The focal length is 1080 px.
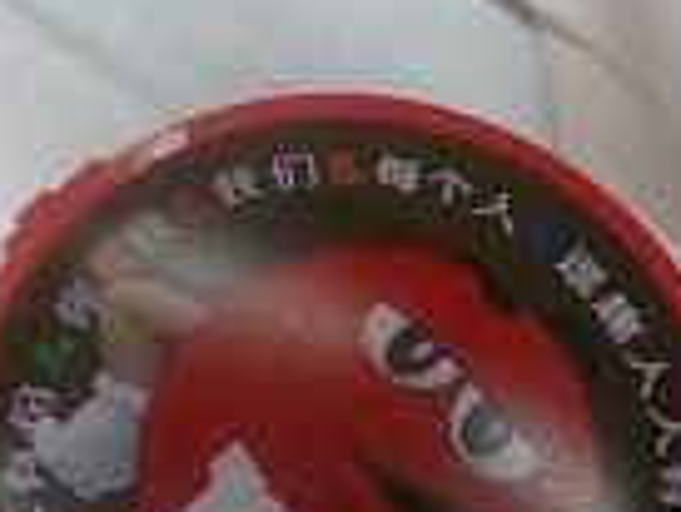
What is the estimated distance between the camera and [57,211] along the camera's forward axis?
0.084m

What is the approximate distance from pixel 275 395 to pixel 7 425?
21mm

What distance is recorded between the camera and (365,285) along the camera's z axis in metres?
0.085

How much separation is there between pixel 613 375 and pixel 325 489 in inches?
0.95

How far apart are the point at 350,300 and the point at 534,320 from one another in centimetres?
1.4

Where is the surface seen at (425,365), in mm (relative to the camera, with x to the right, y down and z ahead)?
(6, 9, 85)

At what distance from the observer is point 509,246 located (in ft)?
0.287

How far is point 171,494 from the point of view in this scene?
0.263 ft

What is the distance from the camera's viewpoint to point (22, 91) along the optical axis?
0.167 meters

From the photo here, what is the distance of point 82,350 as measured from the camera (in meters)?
0.082

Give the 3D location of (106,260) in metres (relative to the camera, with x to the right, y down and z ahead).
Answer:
(-0.018, 0.000, 0.084)

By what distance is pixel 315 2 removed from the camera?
17.9 centimetres

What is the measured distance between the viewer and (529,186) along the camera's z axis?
8.9cm

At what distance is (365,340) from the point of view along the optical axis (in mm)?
84

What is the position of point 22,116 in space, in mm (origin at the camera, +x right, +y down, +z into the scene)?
(-49, -21, 165)
